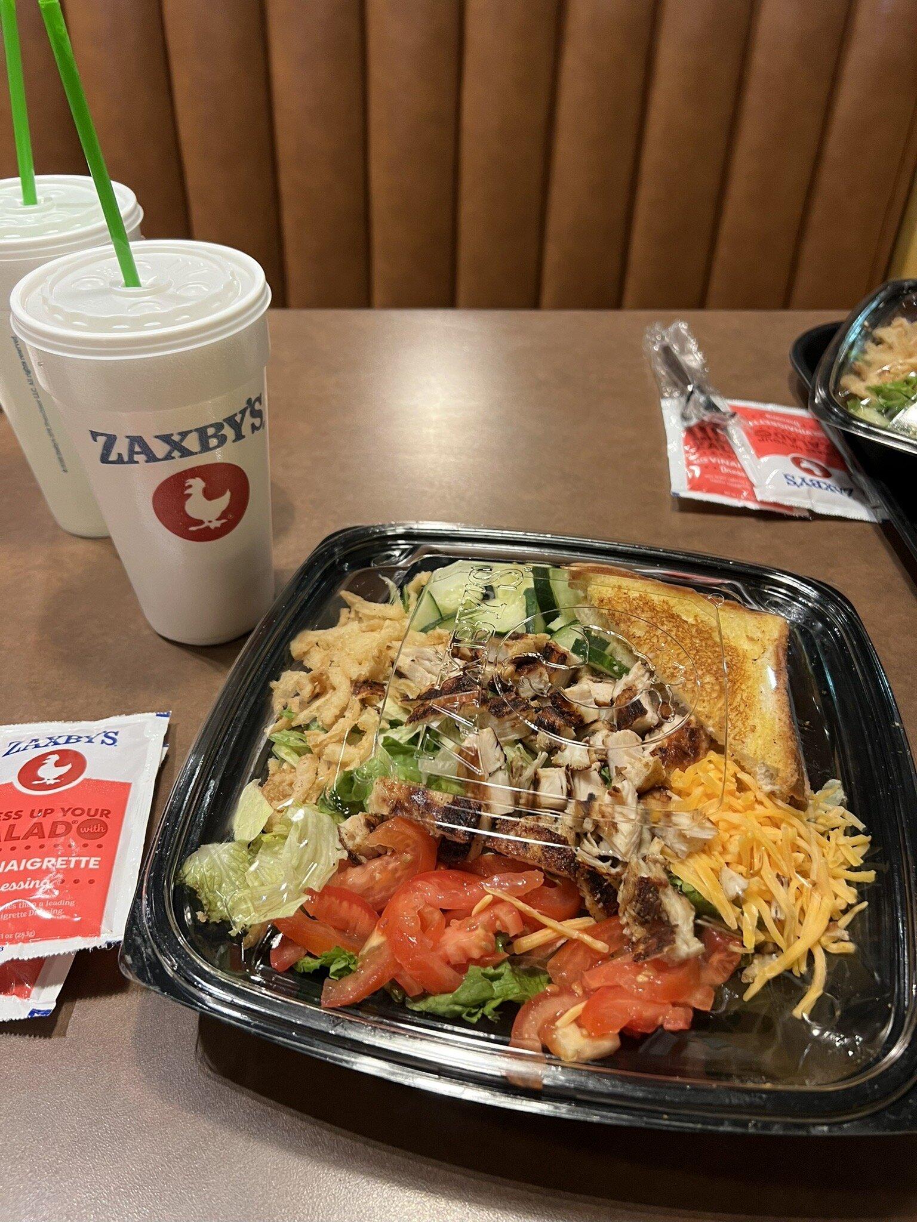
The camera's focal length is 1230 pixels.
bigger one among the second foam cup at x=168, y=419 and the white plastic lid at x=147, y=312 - the second foam cup
